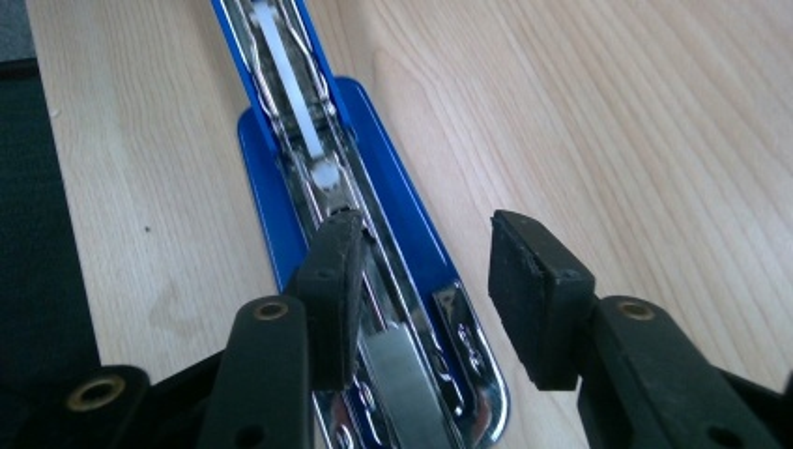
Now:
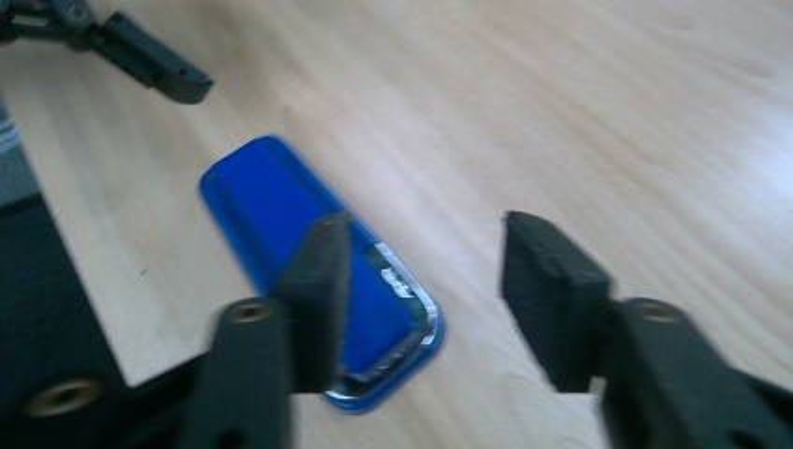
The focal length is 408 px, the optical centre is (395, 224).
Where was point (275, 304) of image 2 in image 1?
on the gripper
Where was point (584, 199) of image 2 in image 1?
[742, 289]
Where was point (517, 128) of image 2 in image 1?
[677, 162]
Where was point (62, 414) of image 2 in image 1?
on the gripper
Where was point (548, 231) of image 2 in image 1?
on the gripper
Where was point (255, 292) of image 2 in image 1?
[283, 297]
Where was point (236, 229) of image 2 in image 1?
[277, 208]
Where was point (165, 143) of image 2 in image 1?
[208, 54]
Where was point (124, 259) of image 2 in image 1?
[127, 202]
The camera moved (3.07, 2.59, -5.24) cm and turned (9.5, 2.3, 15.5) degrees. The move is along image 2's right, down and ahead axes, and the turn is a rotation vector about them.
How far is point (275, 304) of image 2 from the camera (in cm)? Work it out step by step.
Match in image 1: it moves with the camera, so can't triangulate
Estimated depth ≈ 7.3 cm
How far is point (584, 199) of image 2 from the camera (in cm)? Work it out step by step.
Match in image 1: (742, 289)
Lens distortion: small
With the camera's turn undone = (742, 289) rotated by (-9.5, -2.3, -15.5) degrees = (735, 263)
Parallax in x = 735 - 584 = 151 px
Pixels from centre = 735 - 395 = 340 px
Depth = (focal length · move right - pixels from centre · move ahead) / parallax = (408 · 3.07 - 340 · (-5.24)) / 151 = (1252.56 - (-1781.6)) / 151 = 3034.16 / 151 = 20.1 cm
